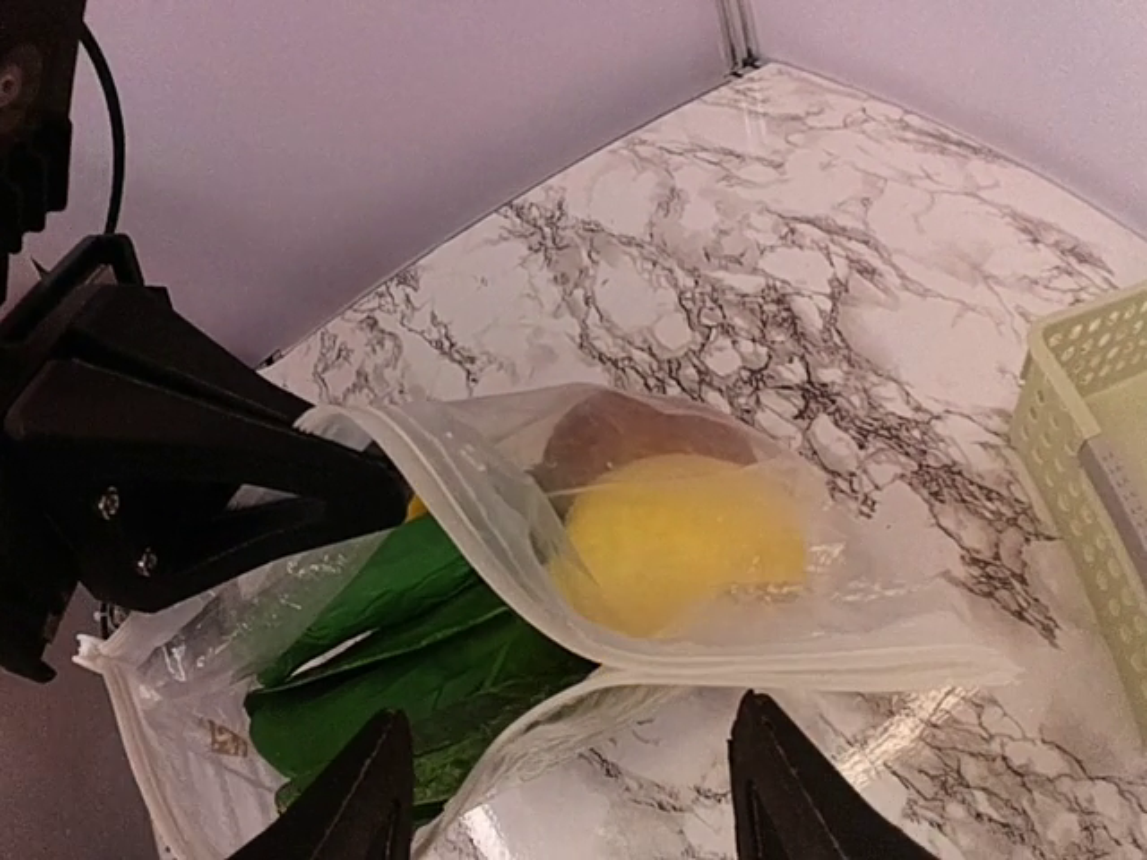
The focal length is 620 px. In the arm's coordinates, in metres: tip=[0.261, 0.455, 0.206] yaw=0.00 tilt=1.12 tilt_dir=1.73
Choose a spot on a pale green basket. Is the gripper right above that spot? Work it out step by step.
Pale green basket: at (1081, 412)
Spot straight below the gripper: (701, 786)
Error right in the picture ≈ 0.193 m
Error up in the picture ≈ 0.105 m
Picture right, in the arm's axes = (cos(yaw), sin(yaw)) = (cos(0.00), sin(0.00)) = (1.000, 0.000)
Picture up, in the arm's axes = (-sin(yaw), cos(yaw)) = (0.000, 1.000)
Move = error right · picture right + error up · picture up = 0.193 · (1.000, 0.000) + 0.105 · (0.000, 1.000) = (0.193, 0.105) m
Target = tip + move = (0.261, 0.455) + (0.193, 0.105) = (0.454, 0.560) m
Length of the move = √(0.193² + 0.105²) = 0.220 m
Lined up (within 0.02 m)? 0.220 ≥ 0.02, so no
